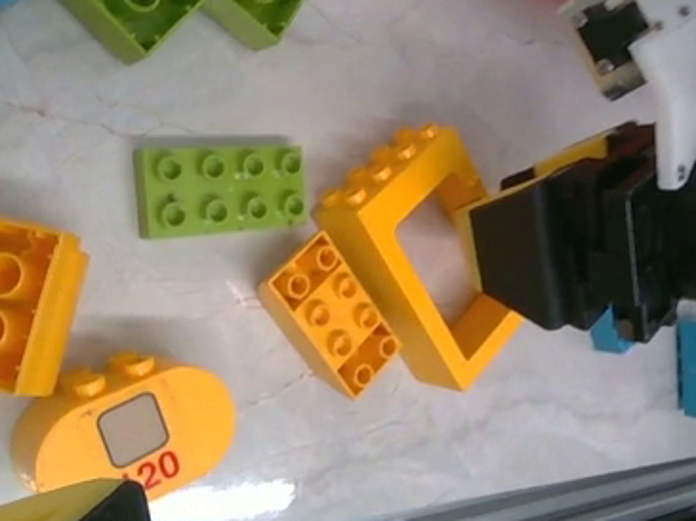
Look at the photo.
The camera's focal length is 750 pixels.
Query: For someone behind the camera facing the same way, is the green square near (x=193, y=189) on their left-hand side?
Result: yes
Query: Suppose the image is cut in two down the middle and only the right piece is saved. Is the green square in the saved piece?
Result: no
